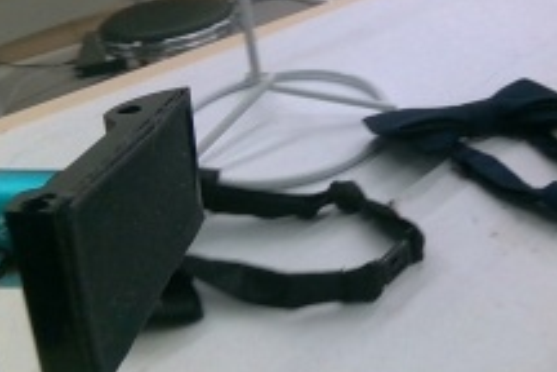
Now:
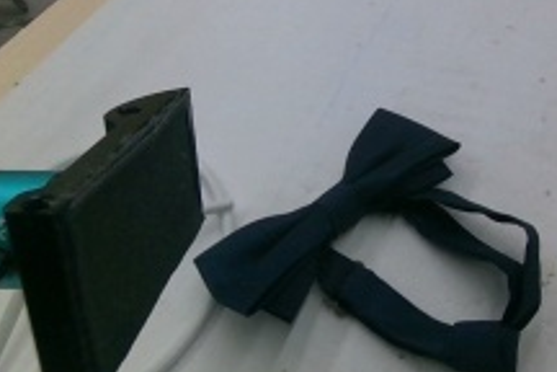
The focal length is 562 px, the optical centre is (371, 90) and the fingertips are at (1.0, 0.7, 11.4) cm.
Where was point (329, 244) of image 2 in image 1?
[464, 141]
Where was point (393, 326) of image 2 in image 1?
[502, 179]
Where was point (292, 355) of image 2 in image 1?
[420, 188]
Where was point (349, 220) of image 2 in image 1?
[485, 128]
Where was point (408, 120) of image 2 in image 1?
[545, 86]
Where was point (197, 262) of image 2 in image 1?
[366, 118]
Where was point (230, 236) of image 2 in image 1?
[391, 112]
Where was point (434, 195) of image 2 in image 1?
[556, 123]
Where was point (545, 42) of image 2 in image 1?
out of view
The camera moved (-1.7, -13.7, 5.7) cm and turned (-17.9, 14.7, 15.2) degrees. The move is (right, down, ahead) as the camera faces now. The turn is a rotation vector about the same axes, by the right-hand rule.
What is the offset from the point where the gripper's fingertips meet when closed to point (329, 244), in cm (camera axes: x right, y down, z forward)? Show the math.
Same point in image 1: (464, 141)
Lens distortion: small
Corrected for the turn = (464, 141) rotated by (17.9, -14.7, -15.2) degrees = (306, -43)
Parallax in y = -43 - 244 = -287 px
Pixels from centre = -43 - 90 = -133 px
Depth = (focal length · move down - pixels from centre · move ahead) / parallax = (562 · (-13.7) - (-133) · 5.7) / (-287) = (-7699.4 - (-758.1)) / (-287) = -6941.3 / (-287) = 24.2 cm
Right of the camera = (x - centre x) · depth / focal length = (329 - 371) · 24.2 / 562 = -1.8 cm
Down from the camera = (y - centre y) · depth / focal length = (244 - 90) · 24.2 / 562 = 6.6 cm
Offset = (right, down, depth) - fingertips = (-1.8, 6.6, 24.2) - (1.0, 0.7, 11.4) = (-2.8, 5.9, 12.8) cm
If I closed now, would that point be between the fingertips? no
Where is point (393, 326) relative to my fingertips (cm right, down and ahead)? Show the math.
Same point in image 1: (502, 179)
Lens distortion: small
Corrected for the turn = (502, 179) rotated by (17.9, -14.7, -15.2) degrees = (351, -15)
Parallax in y = -15 - 326 = -341 px
Pixels from centre = -15 - 90 = -105 px
Depth = (focal length · move down - pixels from centre · move ahead) / parallax = (562 · (-13.7) - (-105) · 5.7) / (-341) = (-7699.4 - (-598.5)) / (-341) = -7100.9 / (-341) = 20.8 cm
Right of the camera = (x - centre x) · depth / focal length = (393 - 371) · 20.8 / 562 = 0.8 cm
Down from the camera = (y - centre y) · depth / focal length = (326 - 90) · 20.8 / 562 = 8.7 cm
Offset = (right, down, depth) - fingertips = (0.8, 8.7, 20.8) - (1.0, 0.7, 11.4) = (-0.2, 8.0, 9.4) cm
If I closed now, would that point be between the fingertips? no
